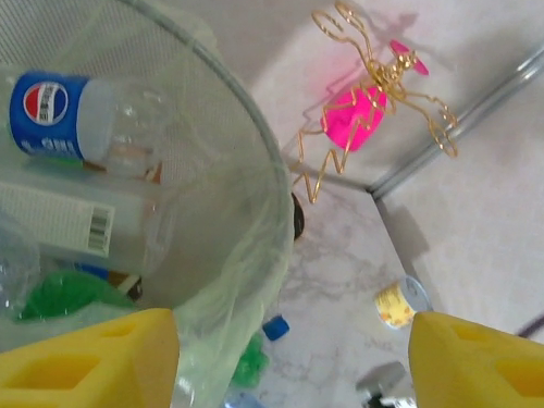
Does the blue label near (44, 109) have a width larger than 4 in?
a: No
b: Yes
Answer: a: No
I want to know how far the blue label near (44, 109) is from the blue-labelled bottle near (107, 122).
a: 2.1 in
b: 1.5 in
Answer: b: 1.5 in
